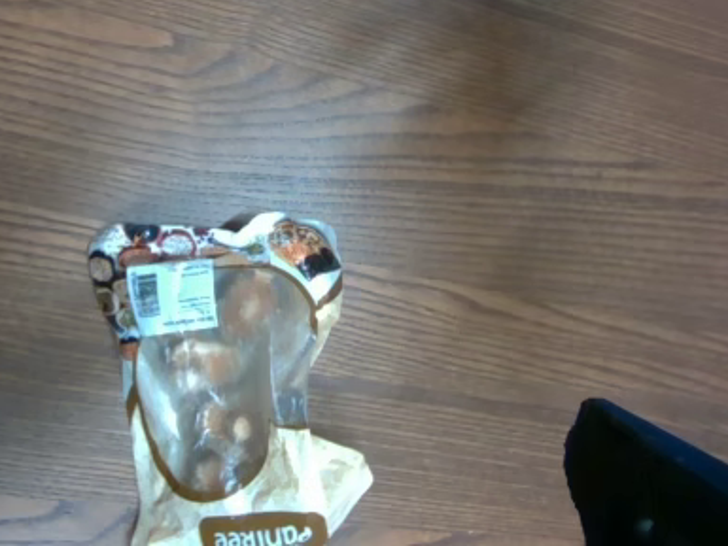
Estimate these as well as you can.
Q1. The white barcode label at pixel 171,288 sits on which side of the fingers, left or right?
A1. left

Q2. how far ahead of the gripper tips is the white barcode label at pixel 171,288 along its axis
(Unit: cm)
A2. roughly 21.6 cm

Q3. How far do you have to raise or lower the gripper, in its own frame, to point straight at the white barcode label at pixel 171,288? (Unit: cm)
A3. 11.8 cm down

